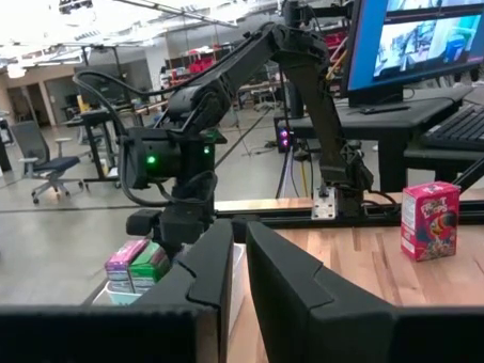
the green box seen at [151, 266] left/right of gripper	left
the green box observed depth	0.477 m
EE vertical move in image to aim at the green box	down
